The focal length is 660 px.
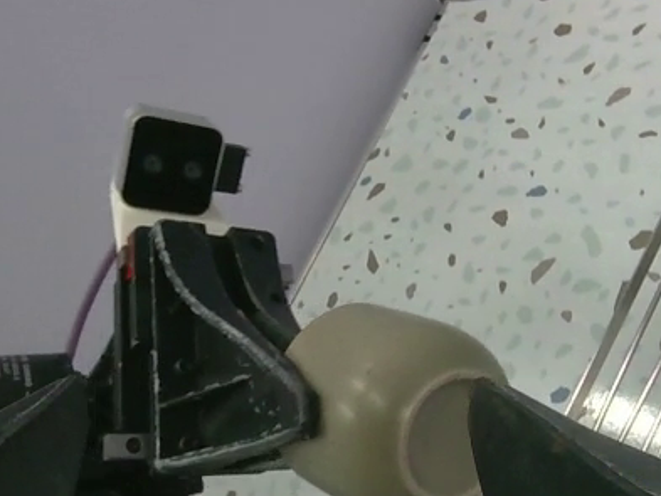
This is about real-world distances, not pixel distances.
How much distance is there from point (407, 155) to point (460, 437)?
0.592 meters

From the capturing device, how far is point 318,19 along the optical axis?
77.7 centimetres

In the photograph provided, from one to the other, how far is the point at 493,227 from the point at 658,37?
8.19 inches

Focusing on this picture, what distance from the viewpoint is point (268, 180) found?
0.779 metres

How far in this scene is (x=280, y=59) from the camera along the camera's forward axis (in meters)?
0.756

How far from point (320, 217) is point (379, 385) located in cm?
66.6

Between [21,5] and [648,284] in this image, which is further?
[21,5]

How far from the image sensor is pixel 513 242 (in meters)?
0.605

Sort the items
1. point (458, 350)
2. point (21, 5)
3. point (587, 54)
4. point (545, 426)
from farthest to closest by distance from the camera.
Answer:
point (587, 54) > point (21, 5) > point (458, 350) > point (545, 426)

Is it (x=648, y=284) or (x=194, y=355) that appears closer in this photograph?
(x=194, y=355)

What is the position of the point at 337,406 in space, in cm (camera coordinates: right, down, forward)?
(0.2, 4.4, 18.0)

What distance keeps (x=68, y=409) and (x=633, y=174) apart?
20.82 inches

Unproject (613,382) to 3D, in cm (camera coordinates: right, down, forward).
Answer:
(20.7, 9.9, 49.1)

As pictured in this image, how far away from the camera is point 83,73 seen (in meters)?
0.630

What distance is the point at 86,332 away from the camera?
2.222ft

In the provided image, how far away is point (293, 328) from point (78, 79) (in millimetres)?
489

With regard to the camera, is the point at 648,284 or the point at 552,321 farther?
the point at 552,321

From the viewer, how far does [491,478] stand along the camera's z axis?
13.1cm

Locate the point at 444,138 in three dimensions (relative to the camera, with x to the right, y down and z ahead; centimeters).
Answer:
(11.9, -11.4, 72.3)

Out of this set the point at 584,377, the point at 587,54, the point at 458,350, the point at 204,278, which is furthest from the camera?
the point at 587,54

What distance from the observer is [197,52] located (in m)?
0.696

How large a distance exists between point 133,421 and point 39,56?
47.2 centimetres

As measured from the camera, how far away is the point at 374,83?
2.770 ft
